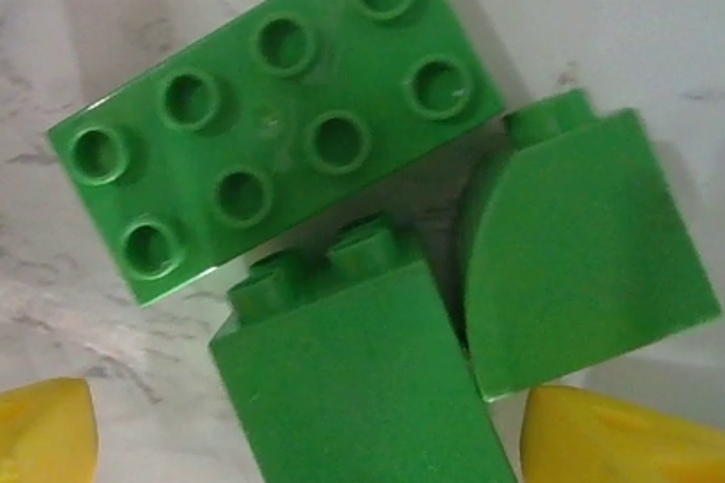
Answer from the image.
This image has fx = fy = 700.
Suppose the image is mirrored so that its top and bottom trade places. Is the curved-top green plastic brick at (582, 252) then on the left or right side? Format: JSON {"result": "right"}
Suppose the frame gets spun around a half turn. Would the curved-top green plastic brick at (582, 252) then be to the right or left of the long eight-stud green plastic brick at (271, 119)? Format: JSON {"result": "left"}
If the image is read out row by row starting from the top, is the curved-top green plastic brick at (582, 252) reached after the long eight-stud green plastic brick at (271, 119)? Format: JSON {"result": "yes"}
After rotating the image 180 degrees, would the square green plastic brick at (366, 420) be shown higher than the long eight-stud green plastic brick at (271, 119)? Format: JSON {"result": "yes"}
